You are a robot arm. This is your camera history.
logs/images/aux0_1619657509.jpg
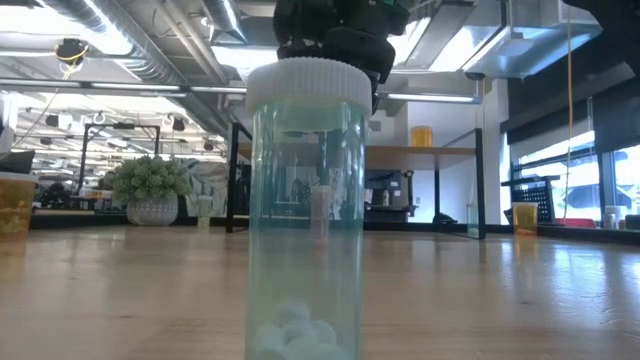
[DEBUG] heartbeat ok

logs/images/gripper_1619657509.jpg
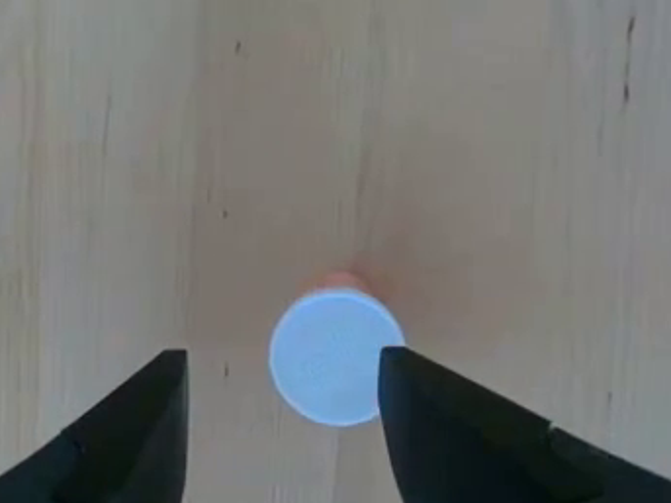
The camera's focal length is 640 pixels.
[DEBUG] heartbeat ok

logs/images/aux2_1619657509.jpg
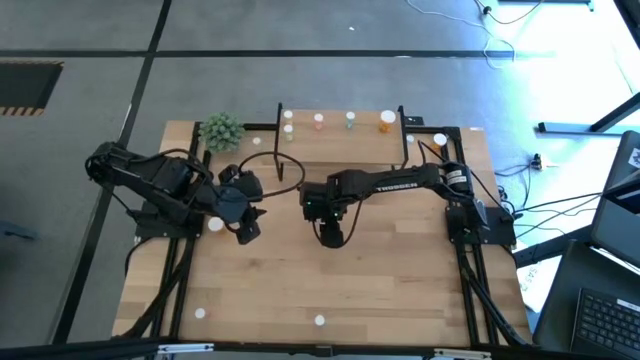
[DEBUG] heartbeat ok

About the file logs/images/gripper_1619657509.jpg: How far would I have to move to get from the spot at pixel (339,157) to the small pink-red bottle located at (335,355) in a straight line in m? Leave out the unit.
0.073
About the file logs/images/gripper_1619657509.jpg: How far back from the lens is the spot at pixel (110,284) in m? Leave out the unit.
0.183
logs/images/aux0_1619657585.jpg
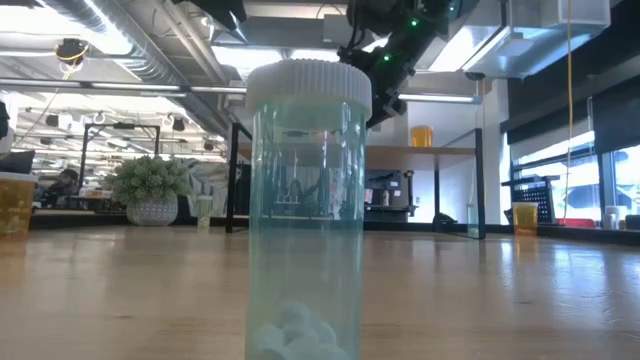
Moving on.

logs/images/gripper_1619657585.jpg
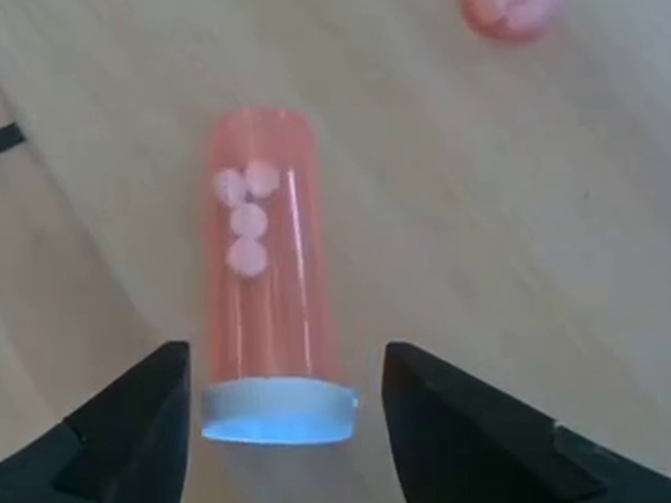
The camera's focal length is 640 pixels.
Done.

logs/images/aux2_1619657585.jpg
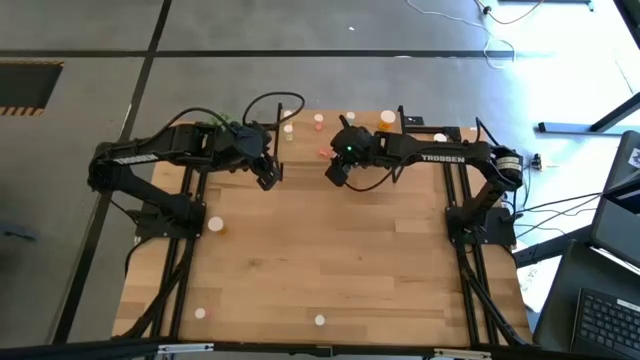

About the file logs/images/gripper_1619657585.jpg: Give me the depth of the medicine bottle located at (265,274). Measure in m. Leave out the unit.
0.124
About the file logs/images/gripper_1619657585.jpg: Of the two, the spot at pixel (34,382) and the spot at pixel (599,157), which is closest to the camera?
spot at pixel (599,157)
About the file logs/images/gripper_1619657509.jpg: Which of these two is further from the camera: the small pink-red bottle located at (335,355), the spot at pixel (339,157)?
spot at pixel (339,157)
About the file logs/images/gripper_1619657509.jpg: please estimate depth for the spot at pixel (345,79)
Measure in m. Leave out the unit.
0.179
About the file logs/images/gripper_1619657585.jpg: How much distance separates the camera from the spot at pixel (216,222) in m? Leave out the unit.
0.131
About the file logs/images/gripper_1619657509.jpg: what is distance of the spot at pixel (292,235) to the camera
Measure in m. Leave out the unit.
0.182
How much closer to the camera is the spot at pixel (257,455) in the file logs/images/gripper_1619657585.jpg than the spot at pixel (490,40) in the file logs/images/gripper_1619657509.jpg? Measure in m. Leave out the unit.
0.058
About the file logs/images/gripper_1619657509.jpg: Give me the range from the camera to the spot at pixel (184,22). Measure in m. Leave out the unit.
0.177
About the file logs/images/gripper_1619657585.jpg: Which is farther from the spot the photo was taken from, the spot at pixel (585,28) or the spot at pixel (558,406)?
spot at pixel (585,28)
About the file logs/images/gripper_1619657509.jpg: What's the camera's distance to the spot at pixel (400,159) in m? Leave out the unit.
0.180
